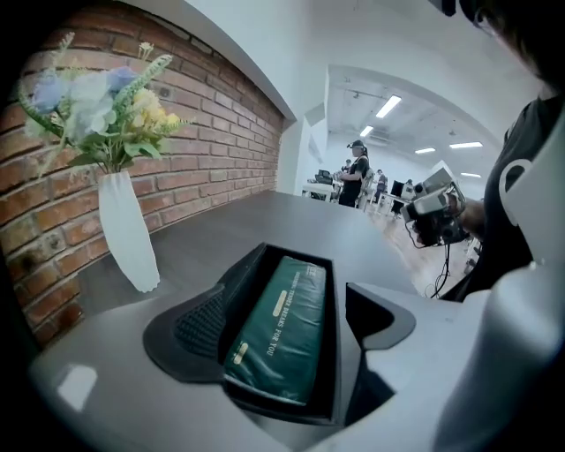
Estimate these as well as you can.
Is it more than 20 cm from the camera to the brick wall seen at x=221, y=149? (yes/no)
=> Yes.
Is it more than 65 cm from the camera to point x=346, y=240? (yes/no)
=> No.
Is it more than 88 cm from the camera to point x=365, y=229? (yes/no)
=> No.
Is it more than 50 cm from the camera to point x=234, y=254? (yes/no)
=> No.
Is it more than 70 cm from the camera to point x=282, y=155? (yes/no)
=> Yes.
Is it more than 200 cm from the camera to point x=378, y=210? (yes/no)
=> Yes.
